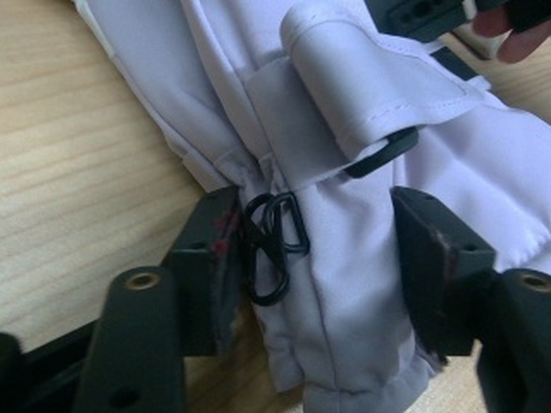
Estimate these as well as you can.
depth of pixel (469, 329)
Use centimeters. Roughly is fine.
7 cm.
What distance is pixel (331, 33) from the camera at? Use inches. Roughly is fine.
3 in.
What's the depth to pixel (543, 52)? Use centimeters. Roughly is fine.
25 cm.
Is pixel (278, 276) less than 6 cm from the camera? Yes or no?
No.
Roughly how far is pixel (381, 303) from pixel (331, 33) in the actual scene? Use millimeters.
61 mm.
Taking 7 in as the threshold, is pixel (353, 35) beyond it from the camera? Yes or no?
No.
